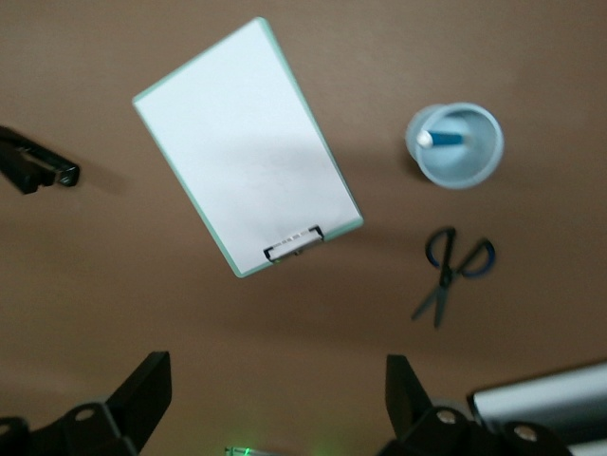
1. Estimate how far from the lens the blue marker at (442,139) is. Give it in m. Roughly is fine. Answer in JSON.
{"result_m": 0.41}
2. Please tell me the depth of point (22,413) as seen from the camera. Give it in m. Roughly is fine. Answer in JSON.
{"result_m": 0.76}
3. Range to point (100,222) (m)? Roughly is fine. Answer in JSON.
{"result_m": 0.60}
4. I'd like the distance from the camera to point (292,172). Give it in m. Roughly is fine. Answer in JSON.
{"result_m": 0.53}
